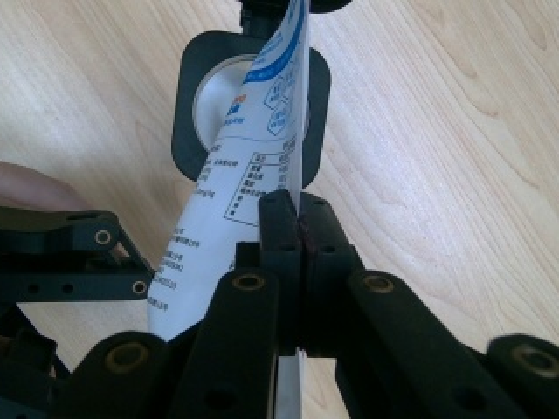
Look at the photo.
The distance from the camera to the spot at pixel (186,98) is 17.8 centimeters.
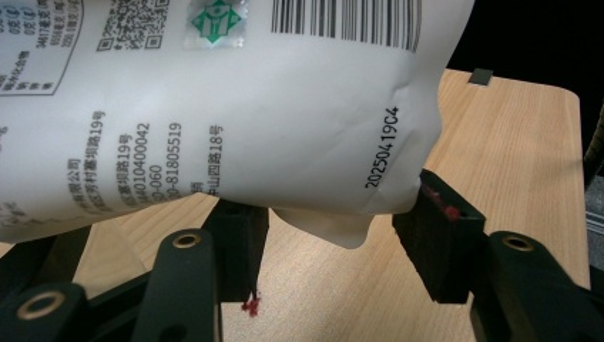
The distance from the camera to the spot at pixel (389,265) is 17.0 centimeters.
